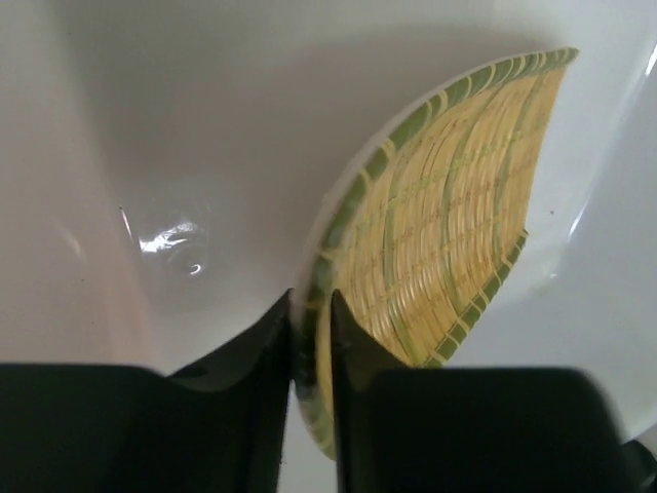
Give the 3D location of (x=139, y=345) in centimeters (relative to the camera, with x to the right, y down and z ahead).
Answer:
(-9.1, 4.6, 19.2)

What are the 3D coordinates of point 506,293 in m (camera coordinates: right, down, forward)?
(0.149, 0.036, 0.335)

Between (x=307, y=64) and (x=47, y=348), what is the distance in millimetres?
162

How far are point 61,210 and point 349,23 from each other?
127mm

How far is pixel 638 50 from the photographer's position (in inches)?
9.63

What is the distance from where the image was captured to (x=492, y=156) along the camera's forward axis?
8.55 inches

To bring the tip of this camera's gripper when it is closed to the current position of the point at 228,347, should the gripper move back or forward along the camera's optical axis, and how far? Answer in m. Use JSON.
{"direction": "back", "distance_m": 0.060}

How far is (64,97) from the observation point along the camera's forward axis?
12.4 centimetres

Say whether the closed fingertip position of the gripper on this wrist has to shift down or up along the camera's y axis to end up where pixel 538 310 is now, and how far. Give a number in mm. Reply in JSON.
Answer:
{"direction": "down", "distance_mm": 34}

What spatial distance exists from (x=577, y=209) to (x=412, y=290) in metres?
0.194

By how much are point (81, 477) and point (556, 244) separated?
0.375 metres

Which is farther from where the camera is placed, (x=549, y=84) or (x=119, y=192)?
(x=549, y=84)

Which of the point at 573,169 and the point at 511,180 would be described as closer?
the point at 511,180

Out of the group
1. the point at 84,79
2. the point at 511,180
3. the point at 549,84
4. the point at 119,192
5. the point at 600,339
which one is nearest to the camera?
the point at 84,79

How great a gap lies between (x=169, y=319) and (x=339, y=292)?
98mm

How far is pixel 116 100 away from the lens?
132 millimetres

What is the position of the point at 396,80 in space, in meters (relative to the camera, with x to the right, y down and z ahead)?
(0.031, -0.076, 0.180)

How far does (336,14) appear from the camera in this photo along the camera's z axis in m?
0.151

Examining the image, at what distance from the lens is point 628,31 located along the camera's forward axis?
23.0 cm

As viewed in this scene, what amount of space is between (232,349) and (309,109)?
114mm

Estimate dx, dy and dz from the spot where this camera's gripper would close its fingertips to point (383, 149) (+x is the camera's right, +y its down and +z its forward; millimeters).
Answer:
(25, -51, -12)

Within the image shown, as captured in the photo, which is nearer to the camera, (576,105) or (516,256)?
(576,105)

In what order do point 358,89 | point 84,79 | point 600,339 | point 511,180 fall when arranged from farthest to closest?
point 600,339
point 511,180
point 358,89
point 84,79

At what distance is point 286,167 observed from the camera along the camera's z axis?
17.8 centimetres

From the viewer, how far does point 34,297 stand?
0.157m

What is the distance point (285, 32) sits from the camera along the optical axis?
146mm

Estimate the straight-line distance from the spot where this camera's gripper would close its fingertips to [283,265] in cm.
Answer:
6.2
